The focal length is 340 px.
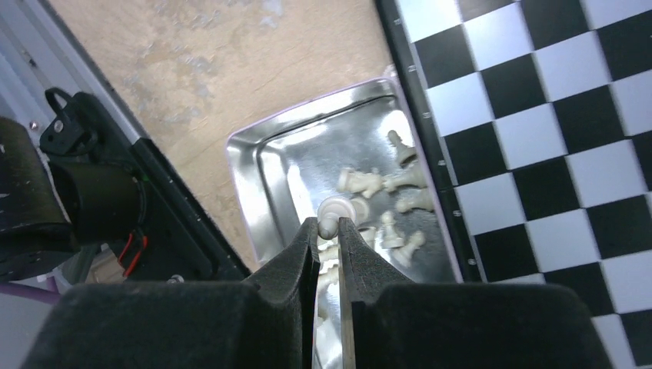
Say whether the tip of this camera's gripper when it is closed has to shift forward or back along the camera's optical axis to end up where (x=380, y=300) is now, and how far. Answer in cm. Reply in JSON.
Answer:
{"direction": "back", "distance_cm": 11.1}

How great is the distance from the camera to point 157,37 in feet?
0.910

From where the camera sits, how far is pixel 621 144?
18.5cm

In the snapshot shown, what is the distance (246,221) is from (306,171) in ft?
0.199

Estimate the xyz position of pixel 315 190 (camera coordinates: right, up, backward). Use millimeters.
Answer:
(-12, 0, -245)

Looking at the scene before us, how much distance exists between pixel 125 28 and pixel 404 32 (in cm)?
23.9

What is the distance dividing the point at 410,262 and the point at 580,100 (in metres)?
0.140

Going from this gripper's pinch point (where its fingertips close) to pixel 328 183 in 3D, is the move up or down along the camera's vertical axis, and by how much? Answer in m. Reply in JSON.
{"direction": "up", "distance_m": 0.020}

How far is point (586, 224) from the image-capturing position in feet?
0.627

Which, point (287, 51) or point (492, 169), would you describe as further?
point (287, 51)

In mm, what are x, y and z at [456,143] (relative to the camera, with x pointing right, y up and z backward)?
(77, 29, -207)

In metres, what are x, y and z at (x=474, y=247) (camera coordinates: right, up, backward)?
(0.089, -0.036, -0.207)

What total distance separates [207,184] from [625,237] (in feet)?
0.924

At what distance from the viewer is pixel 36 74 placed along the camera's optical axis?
30.9 centimetres

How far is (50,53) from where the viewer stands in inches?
11.90

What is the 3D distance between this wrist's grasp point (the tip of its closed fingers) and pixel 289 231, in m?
0.107

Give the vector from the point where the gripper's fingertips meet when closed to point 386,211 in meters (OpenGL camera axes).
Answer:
(0.039, 0.000, -0.081)

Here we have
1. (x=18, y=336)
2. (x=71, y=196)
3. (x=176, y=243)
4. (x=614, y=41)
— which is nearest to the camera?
(x=614, y=41)

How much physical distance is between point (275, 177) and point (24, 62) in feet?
0.912

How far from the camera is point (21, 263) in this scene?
0.175m

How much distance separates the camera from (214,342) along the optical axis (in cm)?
3.0

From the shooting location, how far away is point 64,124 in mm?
289

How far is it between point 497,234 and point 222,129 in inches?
8.35

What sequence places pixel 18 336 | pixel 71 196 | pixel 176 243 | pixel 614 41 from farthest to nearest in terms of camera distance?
pixel 18 336 → pixel 176 243 → pixel 71 196 → pixel 614 41

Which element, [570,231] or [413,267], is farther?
[413,267]

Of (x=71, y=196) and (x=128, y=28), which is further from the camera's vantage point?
(x=128, y=28)

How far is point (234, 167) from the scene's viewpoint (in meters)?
0.212
